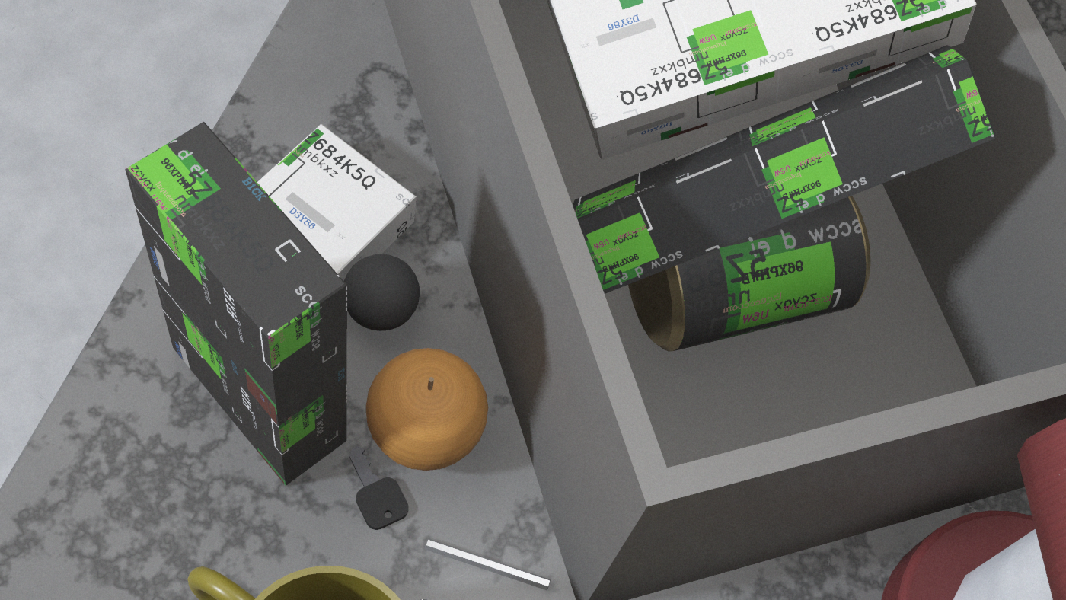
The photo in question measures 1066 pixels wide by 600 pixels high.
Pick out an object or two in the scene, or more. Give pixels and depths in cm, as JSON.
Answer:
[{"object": "can", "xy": [759, 280], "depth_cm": 69.9}]

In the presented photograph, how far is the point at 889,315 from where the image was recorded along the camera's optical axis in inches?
30.47

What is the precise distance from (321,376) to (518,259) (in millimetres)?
106

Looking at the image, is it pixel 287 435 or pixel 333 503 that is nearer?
pixel 287 435

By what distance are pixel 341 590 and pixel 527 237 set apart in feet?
0.58

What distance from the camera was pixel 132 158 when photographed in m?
1.81

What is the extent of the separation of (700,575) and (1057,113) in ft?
0.90

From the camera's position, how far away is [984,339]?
74.3 cm

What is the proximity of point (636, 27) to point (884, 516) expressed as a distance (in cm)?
27.0

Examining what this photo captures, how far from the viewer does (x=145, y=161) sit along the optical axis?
563mm

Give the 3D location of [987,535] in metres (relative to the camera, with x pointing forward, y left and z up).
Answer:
(0.689, -0.223, -0.116)

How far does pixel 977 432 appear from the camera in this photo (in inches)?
23.22

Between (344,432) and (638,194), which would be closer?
(638,194)

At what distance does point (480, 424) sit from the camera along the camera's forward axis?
0.68m

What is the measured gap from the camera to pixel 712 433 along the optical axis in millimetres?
730

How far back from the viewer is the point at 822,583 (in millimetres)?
705

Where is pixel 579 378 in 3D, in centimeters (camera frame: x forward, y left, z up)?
(58.8, -1.9, -3.3)

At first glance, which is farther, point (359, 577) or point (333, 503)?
point (333, 503)
